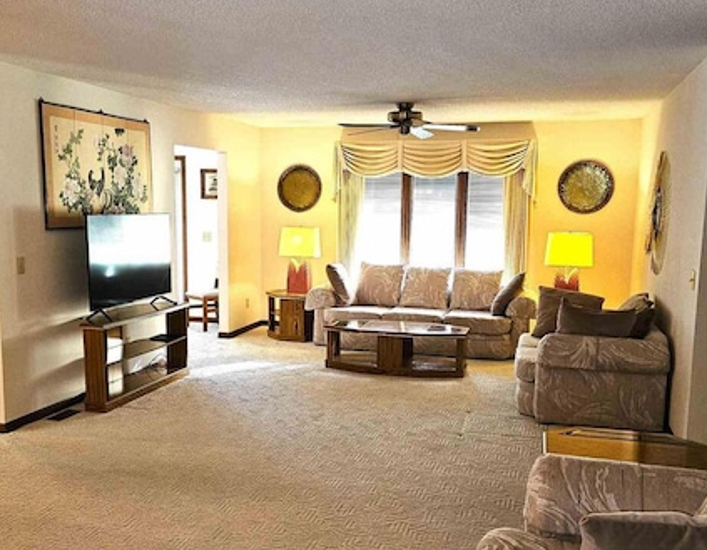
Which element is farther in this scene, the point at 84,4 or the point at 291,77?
the point at 291,77

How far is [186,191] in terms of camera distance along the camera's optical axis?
9.47 m

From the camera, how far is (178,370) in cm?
668

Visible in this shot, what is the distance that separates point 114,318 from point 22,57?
207 centimetres

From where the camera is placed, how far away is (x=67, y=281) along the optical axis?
5.55 meters

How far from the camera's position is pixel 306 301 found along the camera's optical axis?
8041 millimetres

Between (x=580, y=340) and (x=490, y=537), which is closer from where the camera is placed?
(x=490, y=537)

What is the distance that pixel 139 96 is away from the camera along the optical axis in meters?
6.31

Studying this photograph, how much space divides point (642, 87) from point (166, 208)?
13.5 ft

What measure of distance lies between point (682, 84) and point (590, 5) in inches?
92.0

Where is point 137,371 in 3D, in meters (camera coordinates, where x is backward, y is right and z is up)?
(-6.43, -1.87, -0.85)

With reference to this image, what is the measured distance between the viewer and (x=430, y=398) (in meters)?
5.87

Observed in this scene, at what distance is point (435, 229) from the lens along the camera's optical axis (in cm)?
844

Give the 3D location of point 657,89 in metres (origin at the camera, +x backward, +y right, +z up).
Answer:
(-5.71, 2.32, 1.41)

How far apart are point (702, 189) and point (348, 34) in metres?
2.24

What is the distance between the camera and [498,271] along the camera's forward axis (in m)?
7.93

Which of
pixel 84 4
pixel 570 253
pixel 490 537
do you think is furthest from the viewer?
pixel 570 253

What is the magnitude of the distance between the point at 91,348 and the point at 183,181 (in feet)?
14.5

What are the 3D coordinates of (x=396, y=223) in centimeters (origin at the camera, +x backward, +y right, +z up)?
(-860, 50, 59)

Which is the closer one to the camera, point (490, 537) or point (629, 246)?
point (490, 537)

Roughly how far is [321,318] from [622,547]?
6.30 m

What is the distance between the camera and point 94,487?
12.9 ft

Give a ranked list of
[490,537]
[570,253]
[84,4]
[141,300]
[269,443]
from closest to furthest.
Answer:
[490,537], [84,4], [269,443], [141,300], [570,253]
